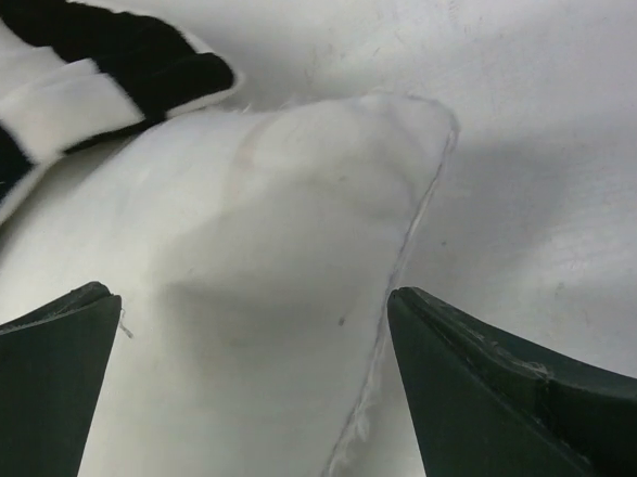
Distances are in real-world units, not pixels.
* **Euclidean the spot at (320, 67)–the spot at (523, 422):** 29.9 centimeters
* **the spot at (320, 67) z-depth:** 33.7 centimeters
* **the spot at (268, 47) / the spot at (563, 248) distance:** 24.6 centimeters
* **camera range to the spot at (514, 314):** 27.5 centimeters
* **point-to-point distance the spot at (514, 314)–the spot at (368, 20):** 20.9 centimeters
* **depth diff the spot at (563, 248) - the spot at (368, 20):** -5.6 centimeters
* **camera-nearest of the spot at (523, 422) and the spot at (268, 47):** the spot at (523, 422)
